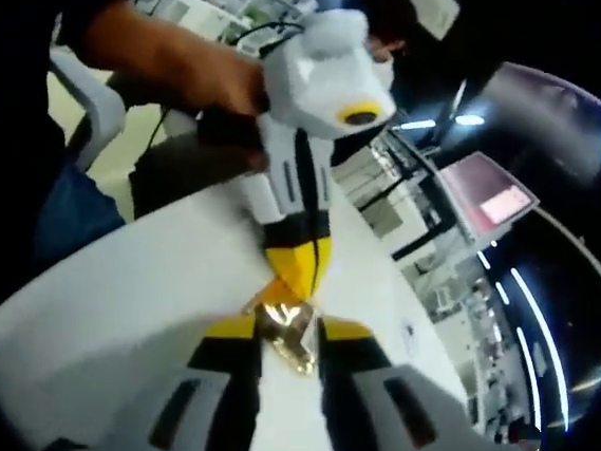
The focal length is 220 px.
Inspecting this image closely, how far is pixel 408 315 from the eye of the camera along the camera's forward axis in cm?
34.2

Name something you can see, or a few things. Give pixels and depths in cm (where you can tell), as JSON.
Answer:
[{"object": "sachet", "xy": [288, 331], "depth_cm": 13.8}, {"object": "chair", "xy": [90, 109]}, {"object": "screen", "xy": [502, 199]}]

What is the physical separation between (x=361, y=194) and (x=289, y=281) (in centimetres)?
168.0

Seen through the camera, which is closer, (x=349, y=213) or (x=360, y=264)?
(x=360, y=264)

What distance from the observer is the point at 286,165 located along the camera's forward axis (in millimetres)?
138

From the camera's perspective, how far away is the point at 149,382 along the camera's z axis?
0.061 m

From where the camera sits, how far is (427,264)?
11.527ft

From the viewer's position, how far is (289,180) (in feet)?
0.456

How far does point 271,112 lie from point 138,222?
0.333 feet

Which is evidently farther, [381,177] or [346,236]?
[381,177]

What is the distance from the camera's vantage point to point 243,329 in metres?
0.097

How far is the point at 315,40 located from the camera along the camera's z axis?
9.4 cm

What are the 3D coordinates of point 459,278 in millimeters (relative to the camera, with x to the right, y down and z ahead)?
(2463, 818, 2695)

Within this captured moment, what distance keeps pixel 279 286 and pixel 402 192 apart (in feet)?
6.102

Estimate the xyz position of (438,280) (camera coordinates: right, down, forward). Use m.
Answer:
(2.248, 0.892, 3.009)

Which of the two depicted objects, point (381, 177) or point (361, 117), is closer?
point (361, 117)

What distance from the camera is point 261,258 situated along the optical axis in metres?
0.161

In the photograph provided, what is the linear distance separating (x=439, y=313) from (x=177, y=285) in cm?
350.4
